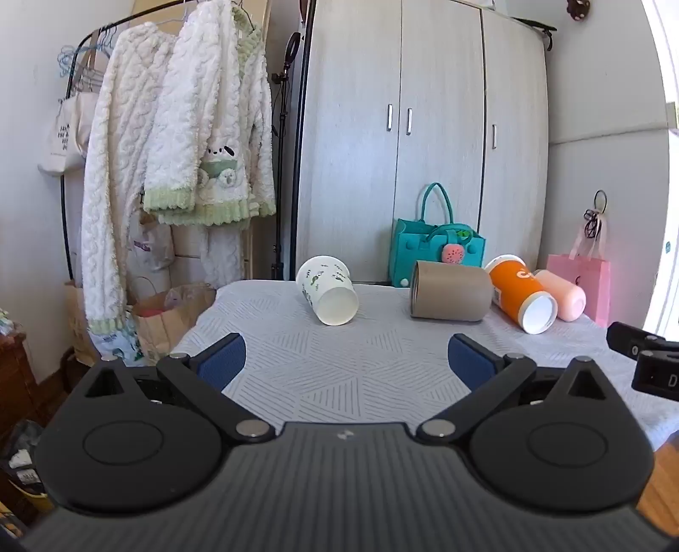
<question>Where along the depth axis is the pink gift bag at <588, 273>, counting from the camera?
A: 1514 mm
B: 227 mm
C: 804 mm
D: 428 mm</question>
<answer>C</answer>
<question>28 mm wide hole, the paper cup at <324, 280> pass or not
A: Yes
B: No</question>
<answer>B</answer>
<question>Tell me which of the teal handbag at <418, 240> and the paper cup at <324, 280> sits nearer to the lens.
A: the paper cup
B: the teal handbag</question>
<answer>A</answer>
